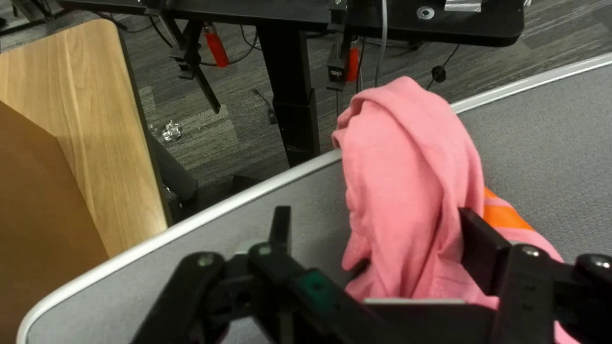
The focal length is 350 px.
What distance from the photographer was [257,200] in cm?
18.9

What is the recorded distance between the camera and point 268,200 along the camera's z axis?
0.188 metres

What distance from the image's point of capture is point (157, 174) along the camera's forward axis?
23.93 inches

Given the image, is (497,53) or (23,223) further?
(497,53)

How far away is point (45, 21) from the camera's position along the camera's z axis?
1.843m

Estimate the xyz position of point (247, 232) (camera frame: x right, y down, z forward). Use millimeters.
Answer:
(-31, 31, 183)

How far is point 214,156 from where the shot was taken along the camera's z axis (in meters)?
1.447

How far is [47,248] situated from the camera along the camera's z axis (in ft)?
1.357

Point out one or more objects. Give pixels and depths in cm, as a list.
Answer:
- pink t-shirt (397,190): 14.7 cm

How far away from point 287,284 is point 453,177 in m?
0.088

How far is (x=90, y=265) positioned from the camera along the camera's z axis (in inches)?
18.80

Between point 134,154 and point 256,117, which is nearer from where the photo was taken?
point 134,154

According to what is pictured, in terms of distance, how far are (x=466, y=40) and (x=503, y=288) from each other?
14.47 inches

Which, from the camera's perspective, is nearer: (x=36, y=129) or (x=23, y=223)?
(x=23, y=223)

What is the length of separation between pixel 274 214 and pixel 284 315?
56mm

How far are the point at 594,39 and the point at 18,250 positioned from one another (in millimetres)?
2034

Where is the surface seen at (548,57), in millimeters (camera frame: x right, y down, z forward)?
(1041, -505, 1517)

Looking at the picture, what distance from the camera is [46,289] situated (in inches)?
14.43
